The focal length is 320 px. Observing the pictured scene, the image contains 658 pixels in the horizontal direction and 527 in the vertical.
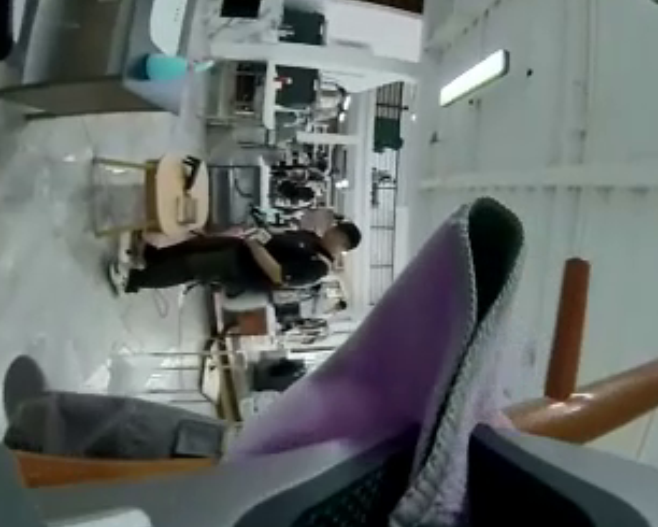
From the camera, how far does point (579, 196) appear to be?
60.50 inches

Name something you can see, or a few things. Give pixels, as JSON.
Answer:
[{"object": "cloth", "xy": [407, 358]}]

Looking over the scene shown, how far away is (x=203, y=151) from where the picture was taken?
12.831 ft

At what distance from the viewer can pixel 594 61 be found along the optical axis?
51.81 inches

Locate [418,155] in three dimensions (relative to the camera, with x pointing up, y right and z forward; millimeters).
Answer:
(1397, 1079, 3978)

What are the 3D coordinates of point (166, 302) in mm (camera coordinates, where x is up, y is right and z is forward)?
(-326, -1445, 2971)

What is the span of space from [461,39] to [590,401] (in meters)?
4.171

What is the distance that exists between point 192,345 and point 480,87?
3.655m

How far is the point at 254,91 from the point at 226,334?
9.799 feet

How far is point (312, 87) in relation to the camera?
408.5cm

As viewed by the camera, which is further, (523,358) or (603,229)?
(523,358)

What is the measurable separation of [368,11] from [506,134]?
310.0 cm

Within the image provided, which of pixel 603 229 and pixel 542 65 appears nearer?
pixel 603 229

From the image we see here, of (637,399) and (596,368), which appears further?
(596,368)

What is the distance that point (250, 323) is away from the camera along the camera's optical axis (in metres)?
4.163

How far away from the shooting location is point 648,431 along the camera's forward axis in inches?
39.58

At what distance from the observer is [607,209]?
1.322 metres

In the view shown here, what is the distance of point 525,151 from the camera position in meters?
2.074
